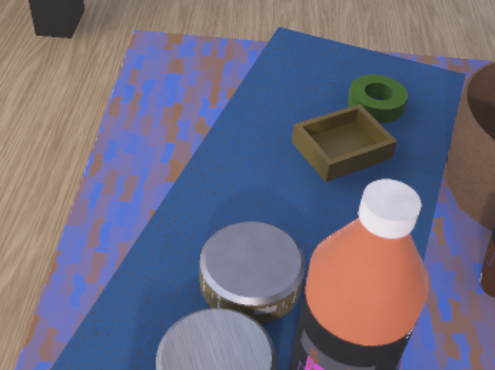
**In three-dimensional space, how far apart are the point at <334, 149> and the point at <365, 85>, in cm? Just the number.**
11

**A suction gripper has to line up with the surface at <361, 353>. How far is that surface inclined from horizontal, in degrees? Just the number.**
90

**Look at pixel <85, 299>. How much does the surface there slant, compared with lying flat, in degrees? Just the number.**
0

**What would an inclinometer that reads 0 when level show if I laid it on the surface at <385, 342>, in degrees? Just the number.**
90

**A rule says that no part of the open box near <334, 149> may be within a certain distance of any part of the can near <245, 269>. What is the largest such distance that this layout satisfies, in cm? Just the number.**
10

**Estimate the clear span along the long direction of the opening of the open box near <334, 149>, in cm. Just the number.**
7

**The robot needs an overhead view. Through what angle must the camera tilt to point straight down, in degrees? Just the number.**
45

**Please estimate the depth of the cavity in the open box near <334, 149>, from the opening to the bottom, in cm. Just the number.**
2

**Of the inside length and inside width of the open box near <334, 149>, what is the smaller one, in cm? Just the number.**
5

